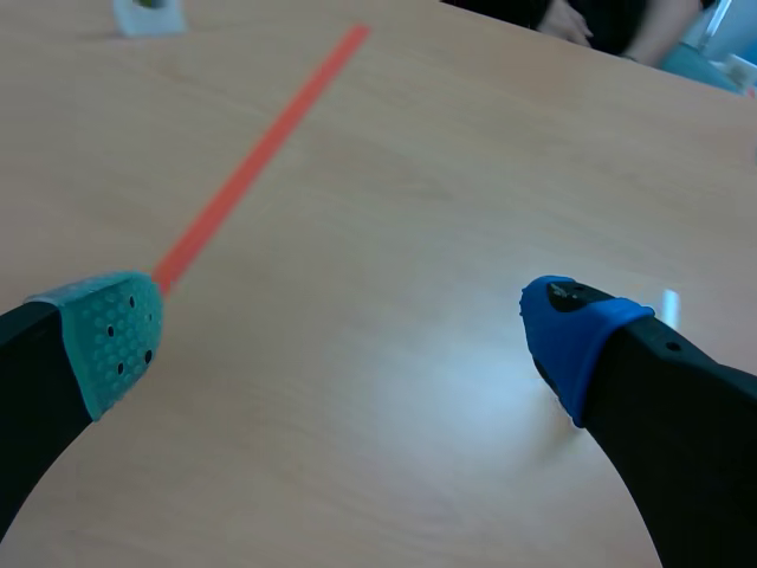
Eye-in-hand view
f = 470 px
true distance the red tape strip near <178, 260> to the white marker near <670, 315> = 39.1 centimeters.
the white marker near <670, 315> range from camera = 36.9 centimeters.
